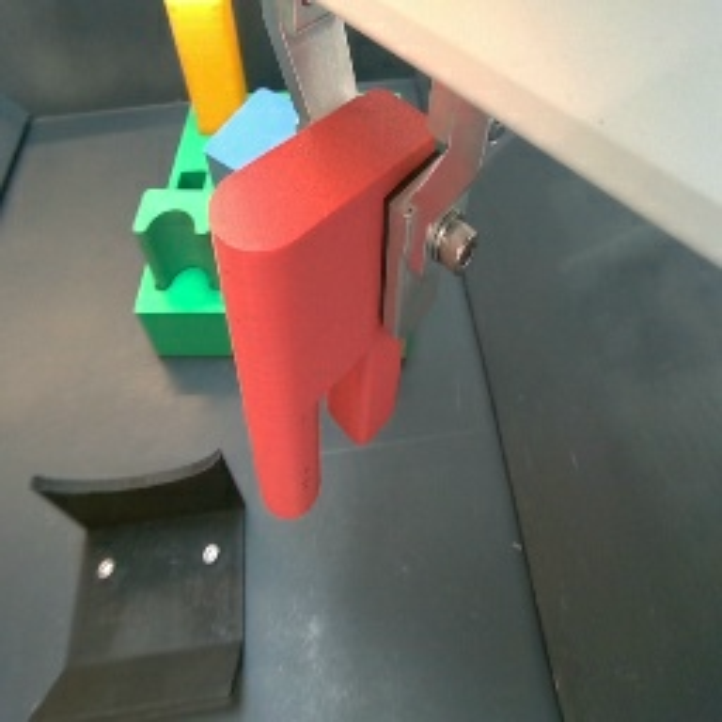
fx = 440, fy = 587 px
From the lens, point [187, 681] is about 27 cm away.
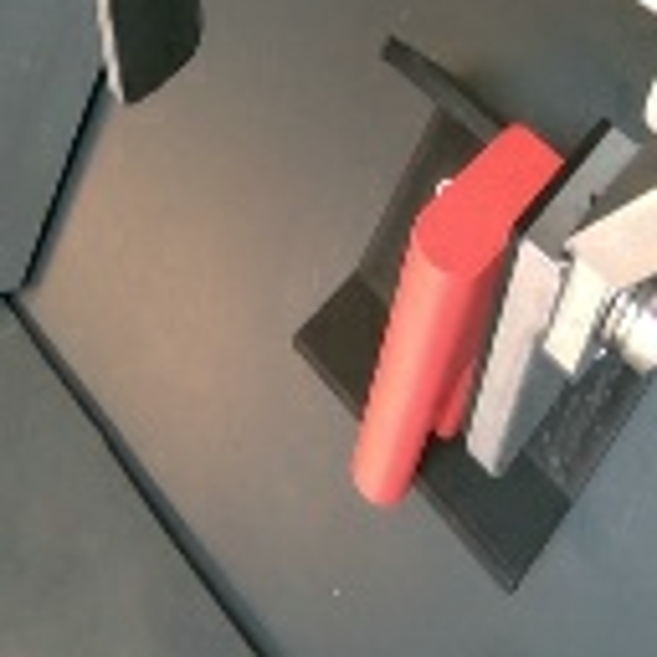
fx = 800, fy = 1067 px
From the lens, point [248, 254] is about 40 cm away.
